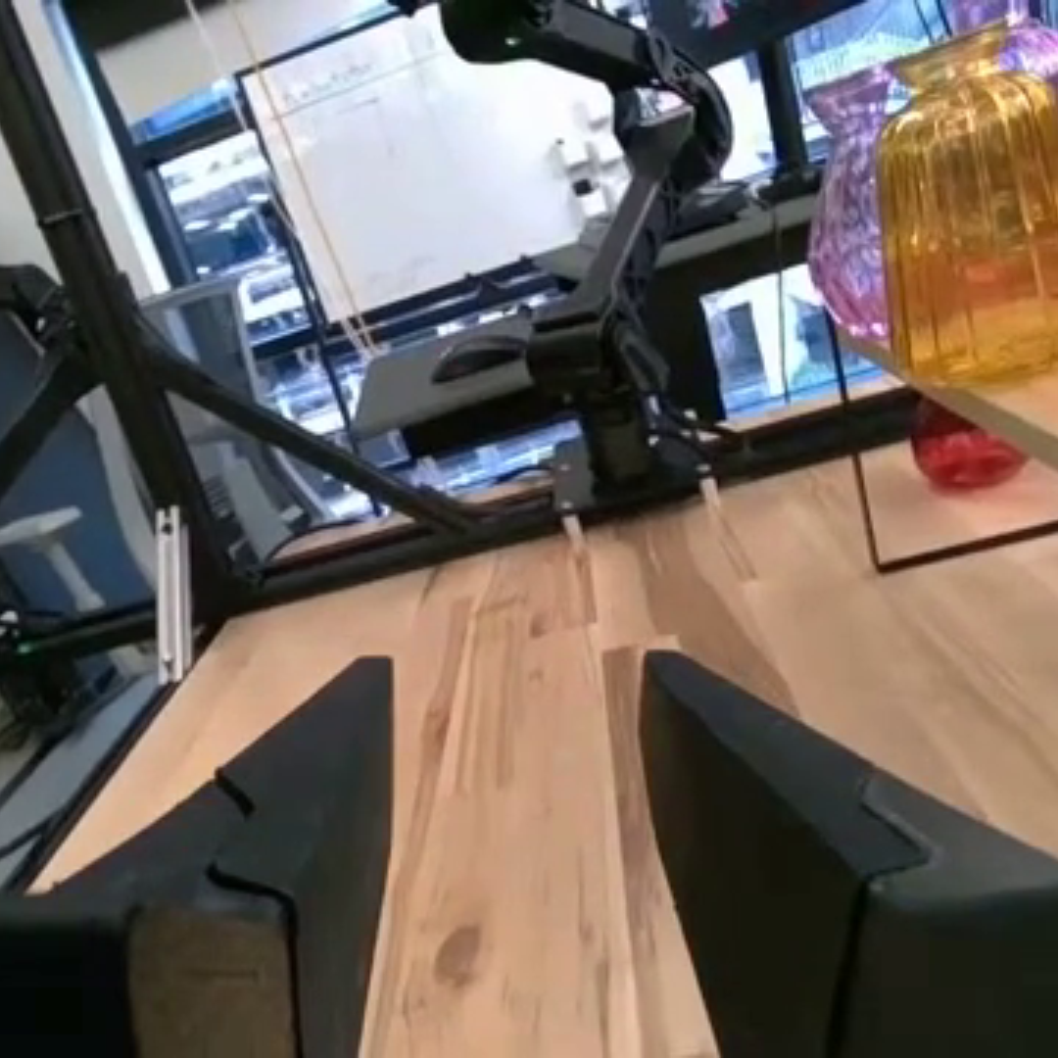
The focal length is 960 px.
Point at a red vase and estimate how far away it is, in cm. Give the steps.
Position in the image: (971, 459)
Endpoints: (912, 431), (999, 480)
Apparent span = √((999 − 912)² + (480 − 431)²) = 100 px
Real span ≈ 6.0 cm
Depth = focal length × real span ÷ apparent span = 960 × 6.0 ÷ 100 = 57.6 cm
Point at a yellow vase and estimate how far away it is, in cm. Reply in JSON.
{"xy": [994, 292], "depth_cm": 30.2}
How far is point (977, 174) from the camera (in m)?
0.297
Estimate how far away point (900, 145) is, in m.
0.312
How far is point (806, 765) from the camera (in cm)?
7.7
